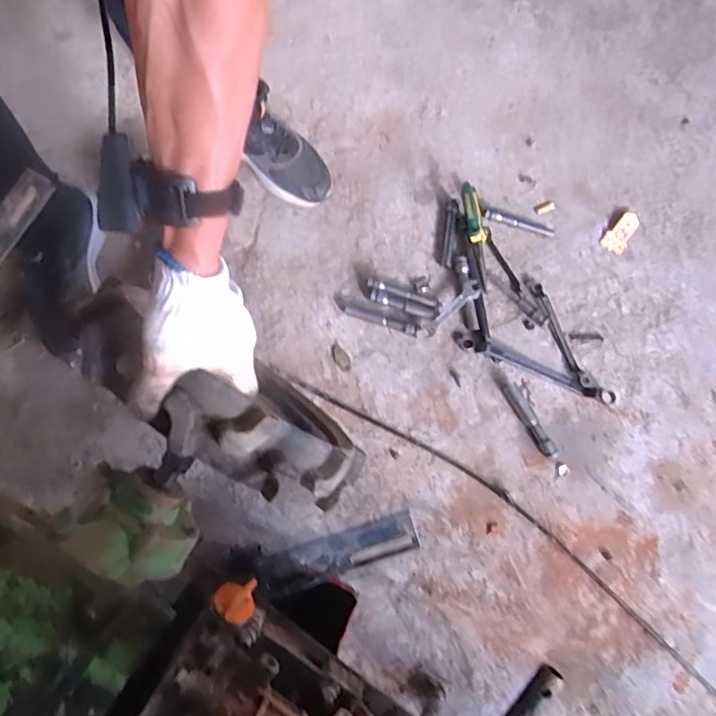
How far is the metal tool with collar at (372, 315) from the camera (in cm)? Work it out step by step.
Edge pixels: (334, 300), (421, 328)
Actual size parallel to the image plane ≈ 14.9 cm
Size in the image = √((421 − 334)² + (328 − 300)²) = 91 px
Focal length ≈ 570 px
Distance from the camera = focal length × actual size ÷ size in the image = 570 × 14.9 ÷ 91 = 93.3 cm
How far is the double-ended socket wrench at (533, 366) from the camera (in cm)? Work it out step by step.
Edge pixels: (453, 334), (616, 399)
Actual size parallel to the image plane ≈ 28.0 cm
Size in the image = √((616 − 453)² + (399 − 334)²) = 175 px
Distance from the camera = focal length × actual size ÷ size in the image = 570 × 28.0 ÷ 175 = 91.2 cm
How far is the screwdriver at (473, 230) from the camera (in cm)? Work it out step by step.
Edge pixels: (462, 184), (486, 290)
Actual size parallel to the image plane ≈ 18.2 cm
Size in the image = √((486 − 462)² + (290 − 184)²) = 109 px
Distance from the camera = focal length × actual size ÷ size in the image = 570 × 18.2 ÷ 109 = 95.2 cm
